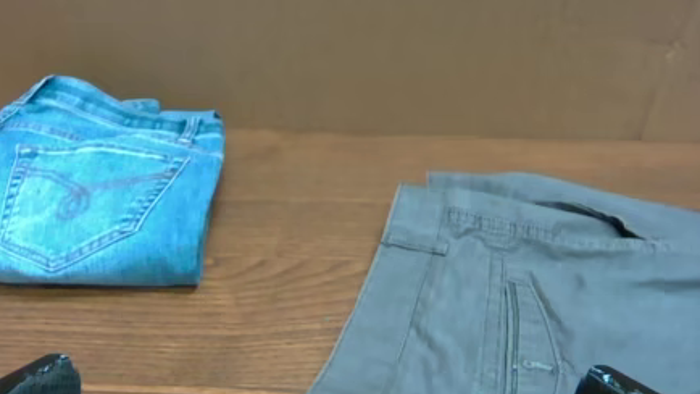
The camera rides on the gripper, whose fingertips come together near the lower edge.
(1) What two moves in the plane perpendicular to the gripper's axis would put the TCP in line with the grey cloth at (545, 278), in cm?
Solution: 16.1 centimetres to the right and 15.4 centimetres down
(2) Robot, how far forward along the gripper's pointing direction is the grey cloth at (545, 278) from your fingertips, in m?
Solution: About 0.257 metres
